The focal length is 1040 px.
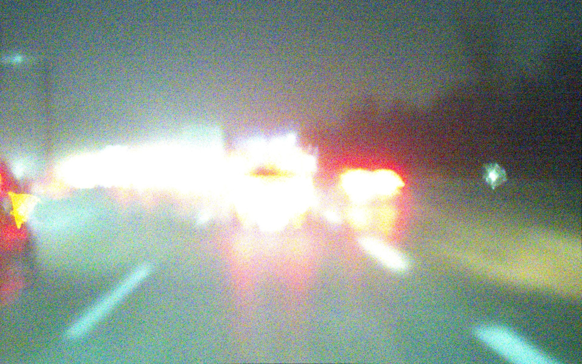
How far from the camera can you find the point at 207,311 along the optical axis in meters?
11.1

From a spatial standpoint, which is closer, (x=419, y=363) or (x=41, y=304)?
(x=419, y=363)

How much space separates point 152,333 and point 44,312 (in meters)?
1.91

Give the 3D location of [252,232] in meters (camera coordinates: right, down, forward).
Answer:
(-0.76, 1.12, 21.52)

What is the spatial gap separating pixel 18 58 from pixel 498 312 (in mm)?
48763

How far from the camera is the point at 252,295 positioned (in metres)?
12.3

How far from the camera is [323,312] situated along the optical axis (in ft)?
35.3

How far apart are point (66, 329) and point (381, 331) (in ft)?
9.79

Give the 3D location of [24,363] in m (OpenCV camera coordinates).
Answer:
(-2.07, 1.43, 8.10)

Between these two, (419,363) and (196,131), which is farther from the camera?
(196,131)

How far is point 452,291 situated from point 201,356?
16.9 ft

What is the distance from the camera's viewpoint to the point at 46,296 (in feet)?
40.5

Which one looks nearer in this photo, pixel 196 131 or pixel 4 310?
pixel 4 310

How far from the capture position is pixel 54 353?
8.56 m

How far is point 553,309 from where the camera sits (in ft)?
37.4

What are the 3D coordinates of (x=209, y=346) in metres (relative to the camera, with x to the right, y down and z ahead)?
(-0.69, 1.44, 8.95)

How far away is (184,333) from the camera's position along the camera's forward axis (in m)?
9.52

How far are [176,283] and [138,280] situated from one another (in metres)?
0.60

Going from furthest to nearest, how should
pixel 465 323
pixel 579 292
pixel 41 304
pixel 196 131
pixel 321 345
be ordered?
pixel 196 131 > pixel 579 292 > pixel 41 304 > pixel 465 323 > pixel 321 345

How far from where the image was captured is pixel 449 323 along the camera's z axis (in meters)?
10.3

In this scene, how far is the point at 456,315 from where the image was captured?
11.0 metres

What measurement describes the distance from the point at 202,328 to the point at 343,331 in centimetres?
135

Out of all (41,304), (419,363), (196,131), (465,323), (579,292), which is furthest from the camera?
(196,131)
